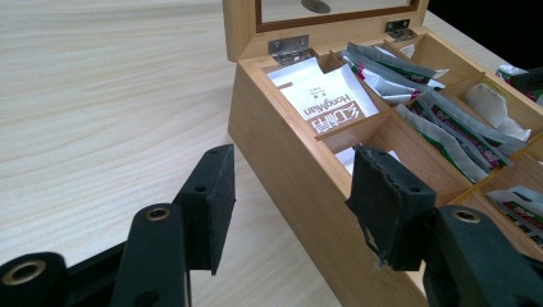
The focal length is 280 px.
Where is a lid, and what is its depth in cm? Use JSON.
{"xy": [338, 22], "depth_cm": 22.8}
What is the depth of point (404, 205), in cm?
7.2
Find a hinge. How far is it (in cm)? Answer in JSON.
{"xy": [287, 49], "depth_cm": 21.0}
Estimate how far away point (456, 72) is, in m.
0.272
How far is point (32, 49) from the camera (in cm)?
26.1
